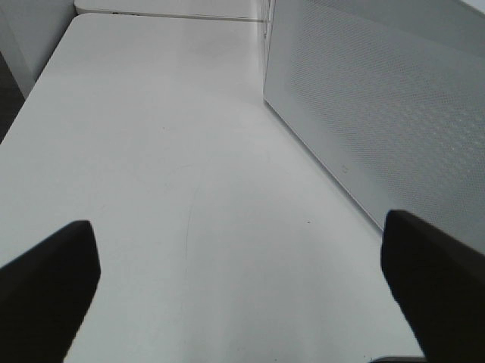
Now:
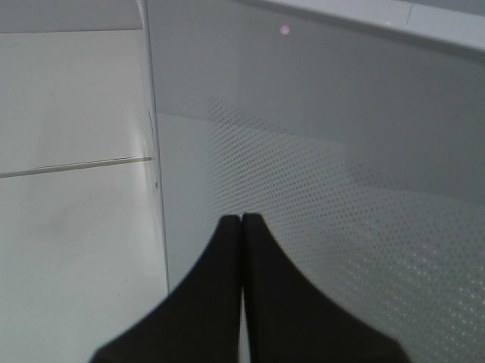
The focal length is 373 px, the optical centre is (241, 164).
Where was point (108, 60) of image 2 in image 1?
out of view
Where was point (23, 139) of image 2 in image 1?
out of view
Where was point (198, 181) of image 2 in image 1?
[292, 18]
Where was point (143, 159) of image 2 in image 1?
[257, 20]
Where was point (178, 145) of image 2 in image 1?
out of view
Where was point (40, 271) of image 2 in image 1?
[195, 71]
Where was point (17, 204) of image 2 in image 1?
[181, 35]
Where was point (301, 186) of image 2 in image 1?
[335, 17]
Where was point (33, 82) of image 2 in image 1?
out of view
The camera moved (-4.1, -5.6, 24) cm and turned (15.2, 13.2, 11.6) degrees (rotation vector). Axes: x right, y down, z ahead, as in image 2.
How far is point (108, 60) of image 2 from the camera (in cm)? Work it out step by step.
Same point in image 1: out of view, so can't triangulate
Estimated depth ≈ 77.4 cm
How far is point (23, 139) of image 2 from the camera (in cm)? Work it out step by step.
Same point in image 1: out of view, so can't triangulate
Estimated depth ≈ 51.8 cm
